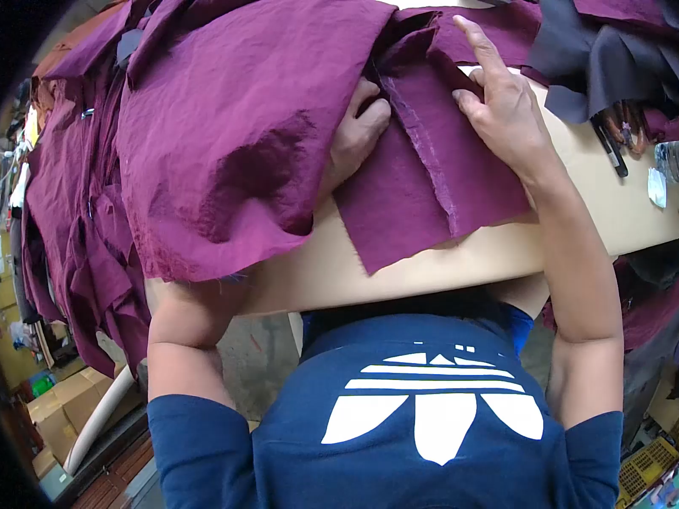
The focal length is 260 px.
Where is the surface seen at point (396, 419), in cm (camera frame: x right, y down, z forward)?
(3.5, 11.2, 14.7)

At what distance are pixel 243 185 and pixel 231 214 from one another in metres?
0.020

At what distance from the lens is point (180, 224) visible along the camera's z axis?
15.9cm

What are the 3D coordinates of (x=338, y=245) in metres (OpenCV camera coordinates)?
(-0.001, -0.008, 0.228)

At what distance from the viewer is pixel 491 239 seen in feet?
0.662

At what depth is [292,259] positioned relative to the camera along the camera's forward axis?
23.6 centimetres

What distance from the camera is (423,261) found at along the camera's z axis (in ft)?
0.709

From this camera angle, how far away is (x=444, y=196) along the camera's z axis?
202mm

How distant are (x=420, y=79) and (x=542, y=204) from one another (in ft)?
0.501

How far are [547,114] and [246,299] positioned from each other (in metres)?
0.359

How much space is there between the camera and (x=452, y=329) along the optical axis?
0.224 m

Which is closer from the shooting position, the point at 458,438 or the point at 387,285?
the point at 458,438

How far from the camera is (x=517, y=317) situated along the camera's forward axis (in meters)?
0.320

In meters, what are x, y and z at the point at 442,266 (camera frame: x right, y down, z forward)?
(0.088, 0.010, 0.212)

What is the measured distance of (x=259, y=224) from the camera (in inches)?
6.32

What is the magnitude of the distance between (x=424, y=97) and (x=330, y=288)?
0.638 ft

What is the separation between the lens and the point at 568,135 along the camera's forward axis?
0.168 metres

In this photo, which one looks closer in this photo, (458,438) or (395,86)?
(458,438)

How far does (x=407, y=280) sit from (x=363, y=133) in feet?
0.418

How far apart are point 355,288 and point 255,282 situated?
97 mm
